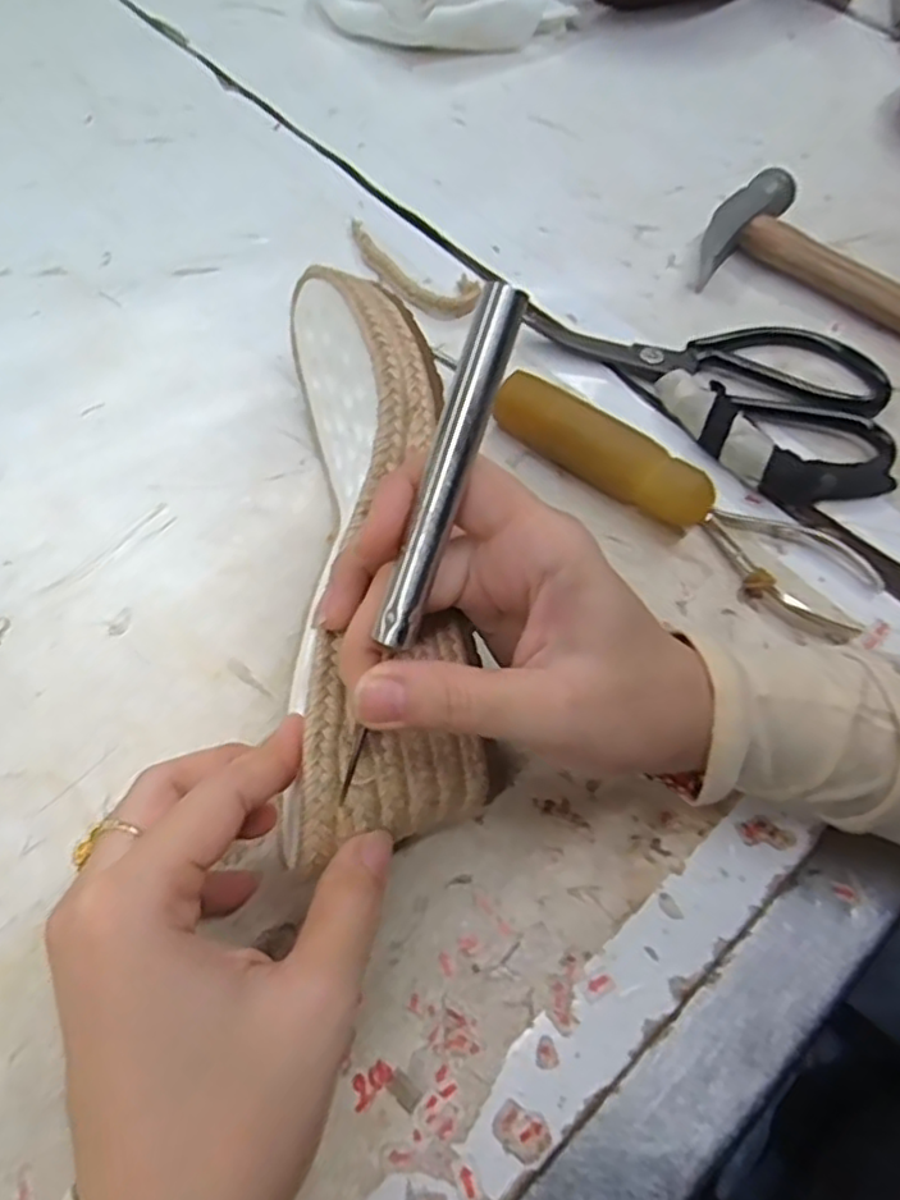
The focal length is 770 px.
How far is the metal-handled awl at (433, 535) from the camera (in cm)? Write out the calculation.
Edge pixels: (510, 288), (340, 805)
Real size ≈ 15.2 cm
Size in pixels = √((510 - 340)² + (805 - 288)²) = 544 px
Distance = focal length × real size / size in pixels = 770 × 15.2 / 544 = 21.5 cm
